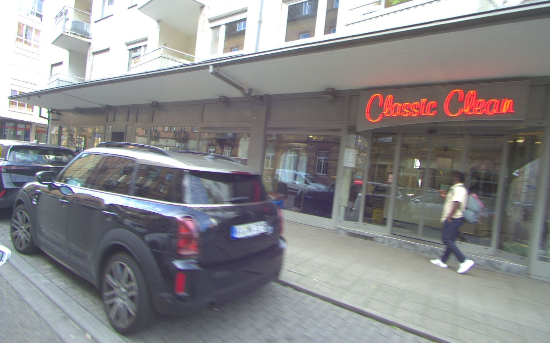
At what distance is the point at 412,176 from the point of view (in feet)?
34.4

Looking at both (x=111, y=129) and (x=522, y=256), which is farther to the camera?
(x=111, y=129)

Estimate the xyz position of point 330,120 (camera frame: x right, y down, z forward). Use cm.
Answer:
(134, -141, 704)

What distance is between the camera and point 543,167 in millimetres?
4840

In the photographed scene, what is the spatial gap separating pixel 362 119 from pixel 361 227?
2524mm

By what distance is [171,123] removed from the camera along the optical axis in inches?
416

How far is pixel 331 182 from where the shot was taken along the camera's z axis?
725cm

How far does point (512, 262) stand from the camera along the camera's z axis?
5.07 meters

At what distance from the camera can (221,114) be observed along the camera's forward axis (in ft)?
30.1

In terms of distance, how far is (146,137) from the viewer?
41.8 ft

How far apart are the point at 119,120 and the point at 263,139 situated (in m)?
8.24

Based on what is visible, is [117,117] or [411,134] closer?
[411,134]

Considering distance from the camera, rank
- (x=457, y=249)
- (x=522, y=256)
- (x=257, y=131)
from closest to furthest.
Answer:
(x=457, y=249) → (x=522, y=256) → (x=257, y=131)

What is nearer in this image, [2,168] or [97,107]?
[2,168]

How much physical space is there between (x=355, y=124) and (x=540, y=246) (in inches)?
157

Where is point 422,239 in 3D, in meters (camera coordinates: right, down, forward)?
(3.28, 1.30, 6.32)

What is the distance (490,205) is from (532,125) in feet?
10.7

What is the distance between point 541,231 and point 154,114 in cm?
1182

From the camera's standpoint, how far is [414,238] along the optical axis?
642 cm

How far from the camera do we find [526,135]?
532cm

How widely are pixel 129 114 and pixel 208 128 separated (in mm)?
5188

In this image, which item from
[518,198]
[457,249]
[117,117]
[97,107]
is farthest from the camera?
[97,107]

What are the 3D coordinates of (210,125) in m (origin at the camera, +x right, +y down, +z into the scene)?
(-2.17, -1.73, 9.40)
